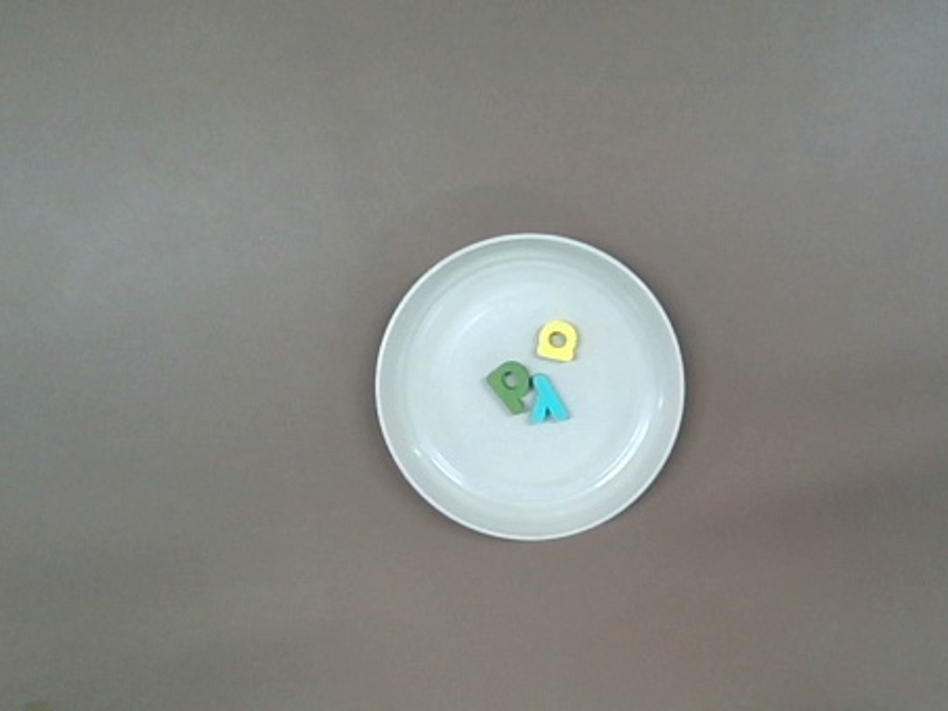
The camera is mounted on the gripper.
Query: Not the length, the width: how wide is the cream-beige round plate?
A: 0.038 meters
B: 0.066 meters
C: 0.115 meters
D: 0.200 meters
Result: D
Query: Tell me how far into the scene the cream-beige round plate sits, measured from the camera.
A: 0.547 meters
B: 0.252 meters
C: 0.116 meters
Result: A
